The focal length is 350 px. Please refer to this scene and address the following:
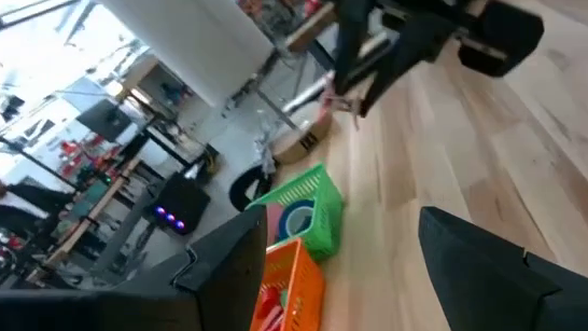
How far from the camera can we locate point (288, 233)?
1.375ft

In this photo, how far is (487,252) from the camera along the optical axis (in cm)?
7.2

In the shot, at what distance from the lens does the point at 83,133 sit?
4.048 m

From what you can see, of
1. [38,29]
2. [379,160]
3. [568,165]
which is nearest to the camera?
[568,165]

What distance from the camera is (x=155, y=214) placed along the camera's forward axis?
3.478 metres

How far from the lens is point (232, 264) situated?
0.071m

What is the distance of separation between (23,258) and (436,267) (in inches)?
150.66

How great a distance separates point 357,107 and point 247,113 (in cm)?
501.8

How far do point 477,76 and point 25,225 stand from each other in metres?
3.669

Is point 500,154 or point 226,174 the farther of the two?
point 226,174

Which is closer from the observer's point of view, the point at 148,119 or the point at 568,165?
the point at 568,165

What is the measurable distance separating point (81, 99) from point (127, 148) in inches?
34.43

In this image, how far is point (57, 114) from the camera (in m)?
4.063

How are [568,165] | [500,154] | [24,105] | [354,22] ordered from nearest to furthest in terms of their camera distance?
[354,22] < [568,165] < [500,154] < [24,105]

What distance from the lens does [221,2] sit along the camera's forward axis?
0.550 m

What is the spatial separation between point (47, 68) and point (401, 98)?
15.993 ft

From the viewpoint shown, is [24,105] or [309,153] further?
[24,105]

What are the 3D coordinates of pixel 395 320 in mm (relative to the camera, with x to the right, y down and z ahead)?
(86, 132, 289)

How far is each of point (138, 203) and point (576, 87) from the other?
3756 millimetres

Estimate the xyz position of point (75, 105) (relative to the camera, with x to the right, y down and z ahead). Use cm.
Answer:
(-256.1, -70.9, 424.3)

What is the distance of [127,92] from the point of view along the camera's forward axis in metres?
4.380

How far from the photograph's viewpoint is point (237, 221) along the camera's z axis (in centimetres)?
9.1

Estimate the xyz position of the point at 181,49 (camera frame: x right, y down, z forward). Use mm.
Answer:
(-174, -180, 552)
